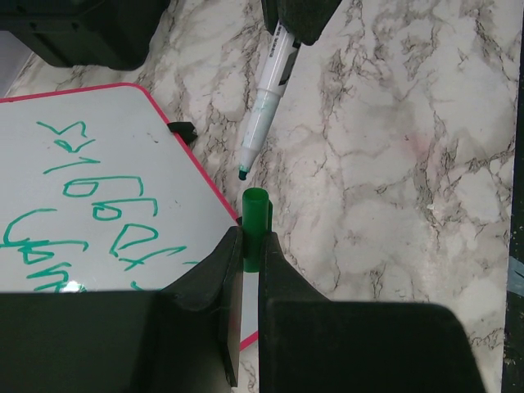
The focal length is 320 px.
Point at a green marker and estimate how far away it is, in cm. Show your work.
Position in the image: (257, 208)
Edge pixels: (242, 230), (271, 230)
Size in pixels = 271 - 242 = 29 px
True size ≈ 1.3 cm
Depth = focal length * true size / size in pixels = 320 * 1.3 / 29 = 14.3 cm
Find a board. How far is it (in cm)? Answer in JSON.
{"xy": [111, 206], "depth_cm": 30.0}
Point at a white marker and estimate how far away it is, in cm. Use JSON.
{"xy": [284, 48], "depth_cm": 10.5}
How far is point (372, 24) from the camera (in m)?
0.425
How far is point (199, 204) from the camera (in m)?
0.328
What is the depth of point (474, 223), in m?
0.313
